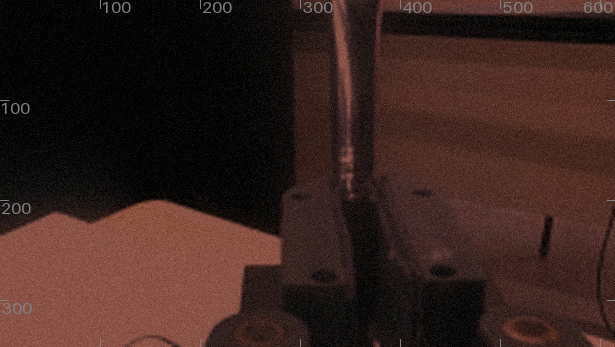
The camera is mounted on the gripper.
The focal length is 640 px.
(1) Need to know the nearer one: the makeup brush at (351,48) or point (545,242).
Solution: the makeup brush at (351,48)
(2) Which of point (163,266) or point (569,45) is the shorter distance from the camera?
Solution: point (163,266)
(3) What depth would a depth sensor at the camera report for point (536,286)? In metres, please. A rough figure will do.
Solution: 1.6 m
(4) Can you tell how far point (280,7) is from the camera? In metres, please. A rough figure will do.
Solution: 1.2 m
